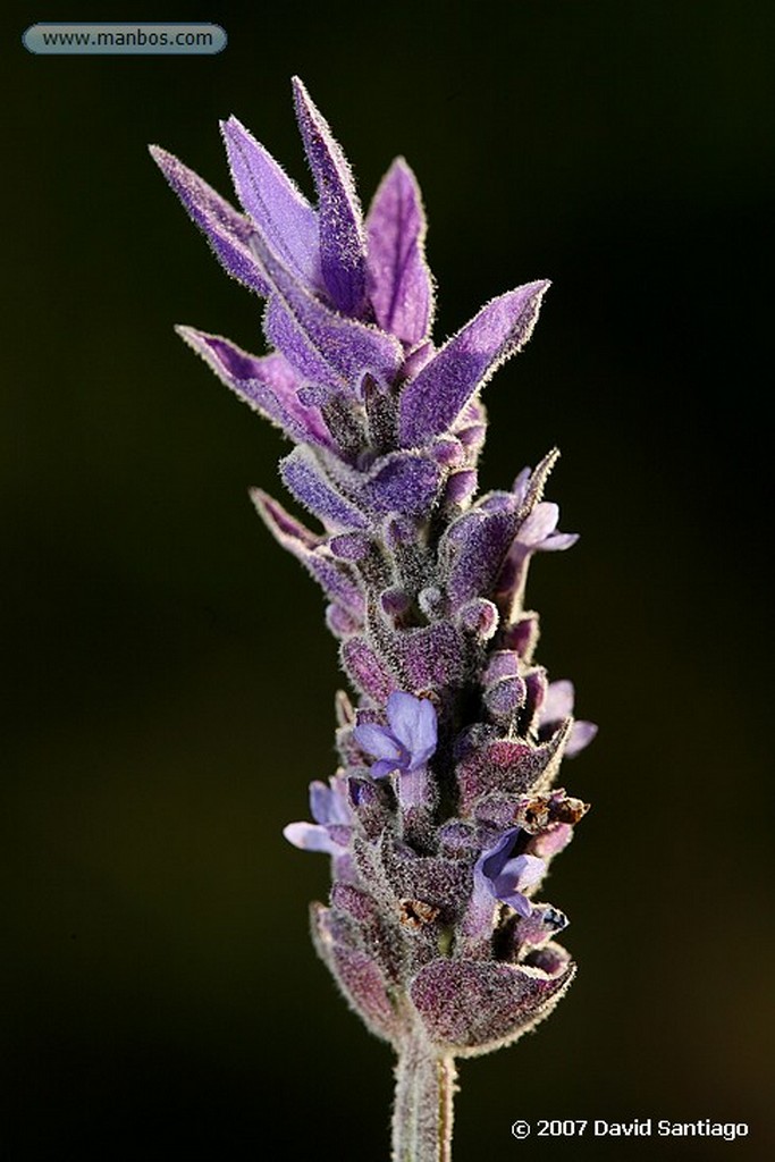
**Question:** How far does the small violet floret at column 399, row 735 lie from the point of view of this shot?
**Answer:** Roughly 9.9 centimeters

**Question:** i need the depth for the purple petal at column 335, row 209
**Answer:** Roughly 9.9 centimeters

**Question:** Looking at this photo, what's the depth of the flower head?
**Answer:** Roughly 10.0 centimeters

